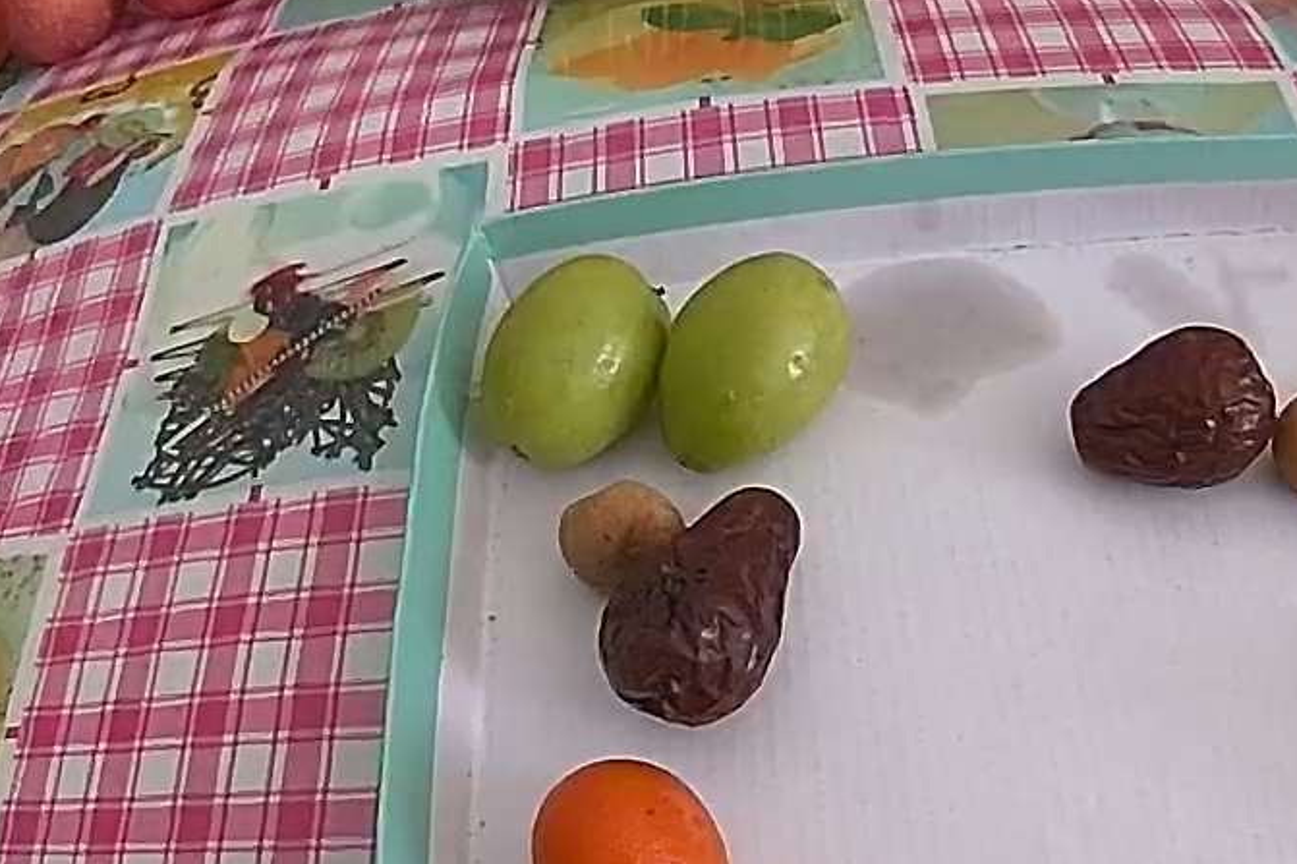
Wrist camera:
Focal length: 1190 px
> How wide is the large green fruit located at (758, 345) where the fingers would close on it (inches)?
Around 1.7in.
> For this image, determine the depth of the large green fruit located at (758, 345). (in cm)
Around 24.3cm.
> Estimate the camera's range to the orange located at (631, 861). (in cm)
Around 19.1cm.
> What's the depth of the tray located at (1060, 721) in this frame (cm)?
Around 22.3cm.
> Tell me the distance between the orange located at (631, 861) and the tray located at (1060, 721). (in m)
Around 0.088m.
